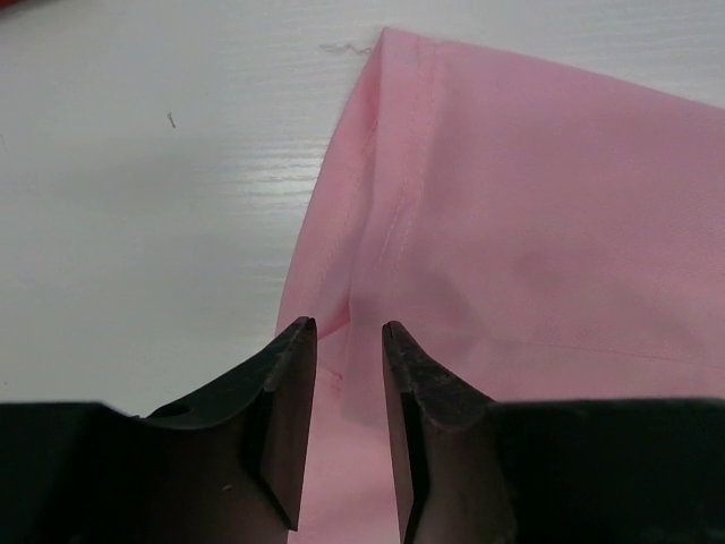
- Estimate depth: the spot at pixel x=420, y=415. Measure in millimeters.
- 72 millimeters
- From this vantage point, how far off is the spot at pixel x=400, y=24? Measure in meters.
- 0.166 meters
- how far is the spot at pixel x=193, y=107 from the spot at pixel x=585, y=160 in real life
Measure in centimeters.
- 15.7 centimeters
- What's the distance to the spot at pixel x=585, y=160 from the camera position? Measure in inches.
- 6.5 inches
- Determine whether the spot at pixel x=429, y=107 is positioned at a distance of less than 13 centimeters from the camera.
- no
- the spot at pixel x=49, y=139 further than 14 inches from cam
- no
